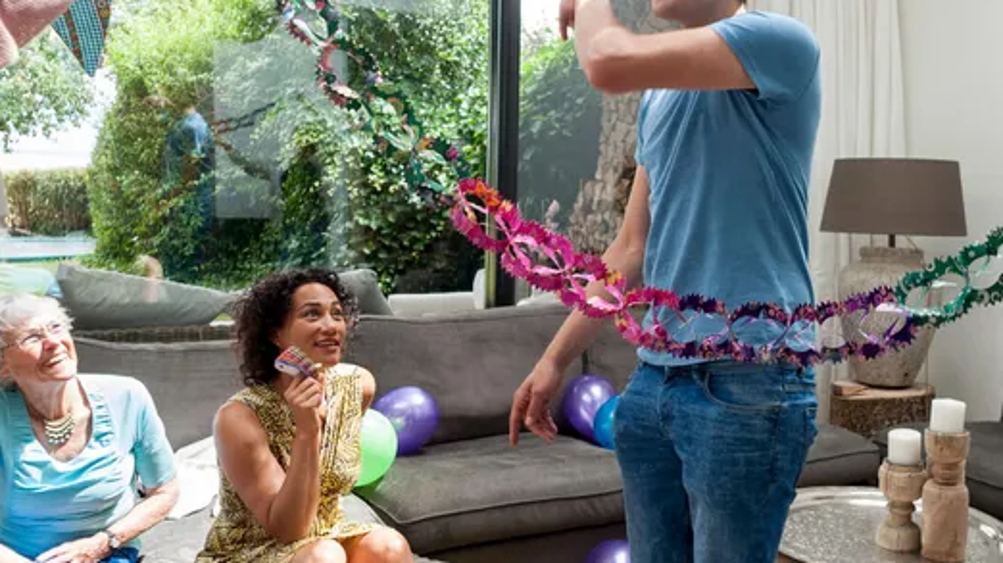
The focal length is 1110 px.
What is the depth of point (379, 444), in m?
3.17
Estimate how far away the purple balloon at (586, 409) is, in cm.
379.3
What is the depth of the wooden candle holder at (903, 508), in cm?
260.4
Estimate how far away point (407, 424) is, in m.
3.49
